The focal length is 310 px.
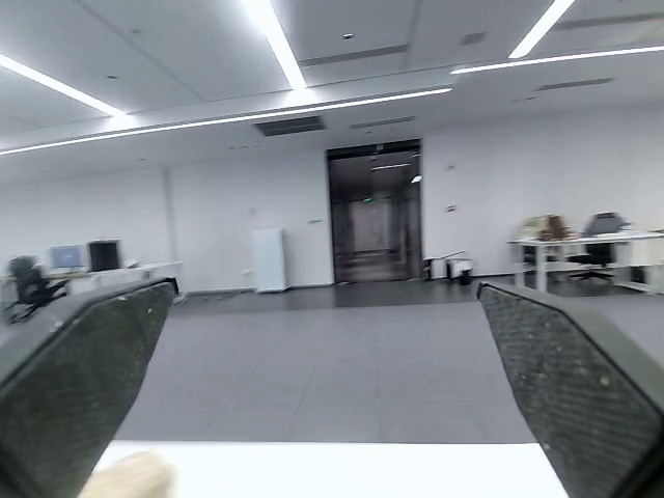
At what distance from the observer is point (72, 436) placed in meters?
0.055

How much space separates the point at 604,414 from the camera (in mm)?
51

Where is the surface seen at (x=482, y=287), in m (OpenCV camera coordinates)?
(0.046, 0.006, 0.095)

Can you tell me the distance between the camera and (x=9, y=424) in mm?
44

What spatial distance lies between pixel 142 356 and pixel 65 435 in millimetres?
27

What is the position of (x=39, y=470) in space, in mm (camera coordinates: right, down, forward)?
(-46, 32, 49)

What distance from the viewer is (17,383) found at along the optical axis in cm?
4.5

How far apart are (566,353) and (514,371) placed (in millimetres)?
21

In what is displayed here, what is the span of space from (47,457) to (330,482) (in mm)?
369

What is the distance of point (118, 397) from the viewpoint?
0.069 meters

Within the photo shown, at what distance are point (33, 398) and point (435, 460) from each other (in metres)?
0.422

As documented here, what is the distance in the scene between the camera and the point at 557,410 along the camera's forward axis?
2.47 inches

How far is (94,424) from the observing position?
6.1 centimetres

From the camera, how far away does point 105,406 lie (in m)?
0.064

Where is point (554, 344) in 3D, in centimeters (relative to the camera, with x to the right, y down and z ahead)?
(4.5, 1.6, 6.4)

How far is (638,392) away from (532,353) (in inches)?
1.02

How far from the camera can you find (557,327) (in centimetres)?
6.3

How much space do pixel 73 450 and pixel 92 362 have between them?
0.015m
